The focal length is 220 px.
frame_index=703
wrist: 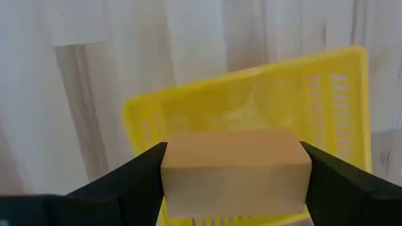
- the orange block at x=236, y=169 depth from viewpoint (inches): 3.3
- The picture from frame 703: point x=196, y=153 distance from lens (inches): 3.6
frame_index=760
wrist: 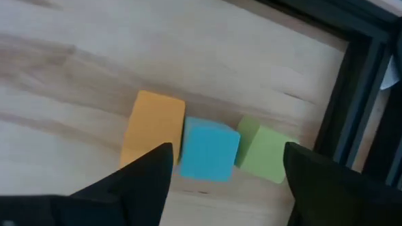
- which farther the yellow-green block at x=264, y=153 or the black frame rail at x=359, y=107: black frame rail
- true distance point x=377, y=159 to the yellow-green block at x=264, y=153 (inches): 4.1
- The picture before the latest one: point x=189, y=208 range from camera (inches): 3.7
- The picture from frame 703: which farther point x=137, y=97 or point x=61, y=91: point x=61, y=91
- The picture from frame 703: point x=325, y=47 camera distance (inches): 7.4
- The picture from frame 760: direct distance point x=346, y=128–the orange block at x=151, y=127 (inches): 5.1
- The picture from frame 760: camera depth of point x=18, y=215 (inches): 1.4
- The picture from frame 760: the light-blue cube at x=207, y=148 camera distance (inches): 4.6
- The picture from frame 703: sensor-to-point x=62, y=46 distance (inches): 6.6
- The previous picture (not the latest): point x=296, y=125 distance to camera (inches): 7.6
